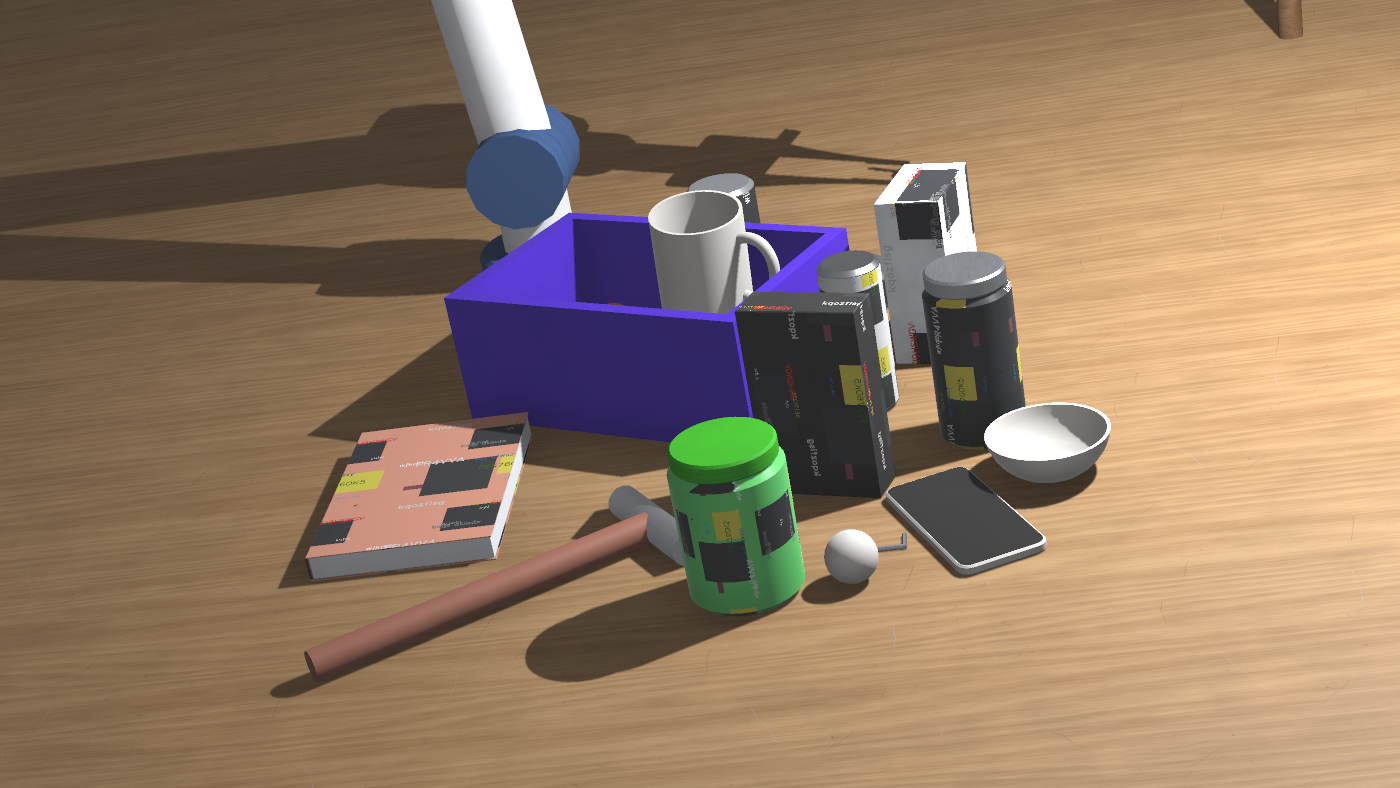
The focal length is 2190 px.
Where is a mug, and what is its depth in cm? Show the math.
Location: (704, 252)
Edges: (655, 260), (768, 243)
Span in the image = sqrt((768 - 655)**2 + (260 - 243)**2) = 114 px
True span ~ 9.9 cm
Distance = focal length * true span / span in the image = 2190 * 9.9 / 114 = 190.2 cm
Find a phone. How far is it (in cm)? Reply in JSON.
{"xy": [965, 520], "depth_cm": 165.0}
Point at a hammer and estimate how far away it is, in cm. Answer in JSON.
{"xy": [504, 585], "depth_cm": 165.5}
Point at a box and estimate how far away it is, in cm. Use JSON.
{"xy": [916, 238], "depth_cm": 187.9}
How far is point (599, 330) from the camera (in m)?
1.861
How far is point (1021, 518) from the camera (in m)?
1.639
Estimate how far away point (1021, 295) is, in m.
2.032
